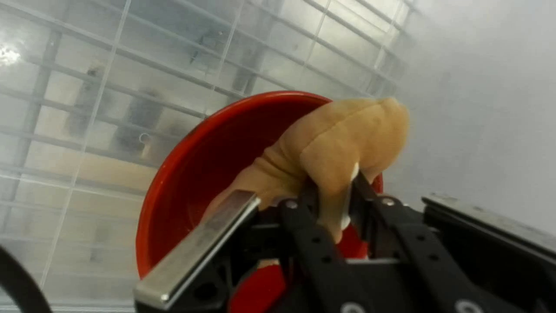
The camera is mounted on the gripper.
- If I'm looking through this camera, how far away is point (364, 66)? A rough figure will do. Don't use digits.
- two hundred fifty-one millimetres
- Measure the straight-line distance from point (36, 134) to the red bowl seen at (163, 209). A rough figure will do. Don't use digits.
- eighty-three millimetres
